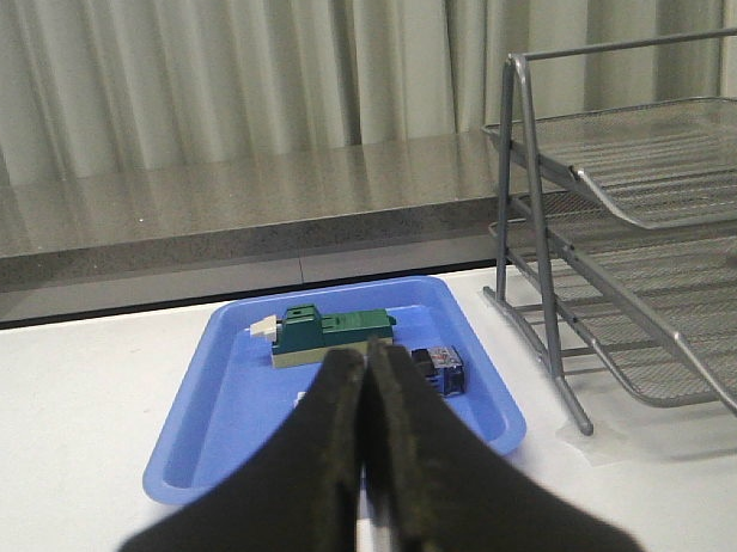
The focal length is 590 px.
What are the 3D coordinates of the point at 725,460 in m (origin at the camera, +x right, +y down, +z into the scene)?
(0.236, 0.122, 0.398)

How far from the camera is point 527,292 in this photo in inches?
25.87

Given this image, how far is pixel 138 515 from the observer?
414 millimetres

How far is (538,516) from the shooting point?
0.066 m

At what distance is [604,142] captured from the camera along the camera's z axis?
0.631 m

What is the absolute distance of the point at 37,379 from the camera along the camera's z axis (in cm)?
61.5

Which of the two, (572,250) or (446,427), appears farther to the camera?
(572,250)

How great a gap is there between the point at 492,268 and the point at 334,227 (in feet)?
0.694

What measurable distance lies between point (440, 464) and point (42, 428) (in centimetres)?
55.5

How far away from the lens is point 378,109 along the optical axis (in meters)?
1.162

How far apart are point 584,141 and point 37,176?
1063mm

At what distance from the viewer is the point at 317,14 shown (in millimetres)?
1094

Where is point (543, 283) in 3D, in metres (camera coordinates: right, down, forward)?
(0.139, 0.006, 0.469)

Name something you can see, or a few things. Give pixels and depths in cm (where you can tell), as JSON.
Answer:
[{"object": "tray", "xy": [221, 398], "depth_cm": 53.4}, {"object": "green block", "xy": [334, 331], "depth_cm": 56.9}, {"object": "rack", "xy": [627, 230]}]

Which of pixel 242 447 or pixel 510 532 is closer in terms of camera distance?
pixel 510 532

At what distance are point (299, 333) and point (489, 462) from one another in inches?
19.47

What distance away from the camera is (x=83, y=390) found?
584 millimetres
